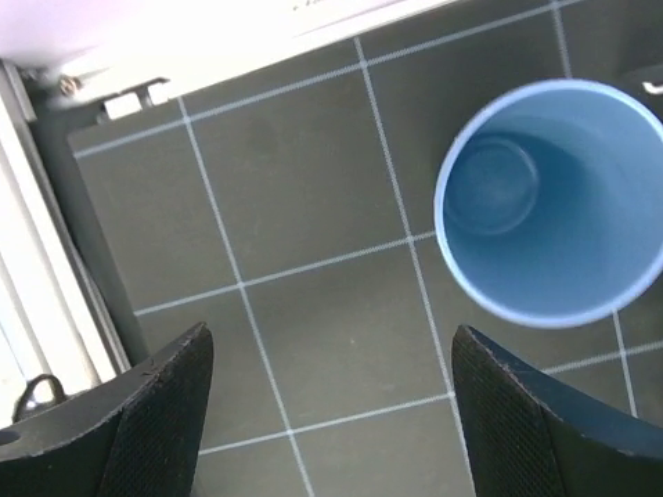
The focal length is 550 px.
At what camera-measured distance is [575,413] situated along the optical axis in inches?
3.44

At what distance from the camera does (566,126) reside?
0.772 feet

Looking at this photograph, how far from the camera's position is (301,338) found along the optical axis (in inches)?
13.45

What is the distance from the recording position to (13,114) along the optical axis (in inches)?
13.22

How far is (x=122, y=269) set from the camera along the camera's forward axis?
344mm

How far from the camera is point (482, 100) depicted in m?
0.309

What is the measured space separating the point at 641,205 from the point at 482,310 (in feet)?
0.453

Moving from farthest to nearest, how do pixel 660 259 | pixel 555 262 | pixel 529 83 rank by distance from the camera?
1. pixel 529 83
2. pixel 555 262
3. pixel 660 259

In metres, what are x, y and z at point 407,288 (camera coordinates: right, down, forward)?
(0.046, 0.025, 0.330)

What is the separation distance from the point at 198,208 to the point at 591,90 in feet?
0.747

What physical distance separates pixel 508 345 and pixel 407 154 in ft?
0.434

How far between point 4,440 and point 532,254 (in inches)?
9.73

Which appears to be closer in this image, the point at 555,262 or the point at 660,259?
the point at 660,259

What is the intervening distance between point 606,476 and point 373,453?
0.989ft

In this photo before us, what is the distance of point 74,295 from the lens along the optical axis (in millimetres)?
348

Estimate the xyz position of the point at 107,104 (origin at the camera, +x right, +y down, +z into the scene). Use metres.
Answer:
(-0.134, -0.086, 0.331)

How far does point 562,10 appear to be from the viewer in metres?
0.298

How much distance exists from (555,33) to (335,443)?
0.279 meters

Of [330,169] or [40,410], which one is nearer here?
[330,169]

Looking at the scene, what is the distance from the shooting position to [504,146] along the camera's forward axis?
312 mm

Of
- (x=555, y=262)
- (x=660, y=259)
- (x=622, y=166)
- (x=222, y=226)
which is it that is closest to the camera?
(x=660, y=259)

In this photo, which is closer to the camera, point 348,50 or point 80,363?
point 348,50

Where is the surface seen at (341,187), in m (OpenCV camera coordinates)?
(0.006, -0.036, 0.324)
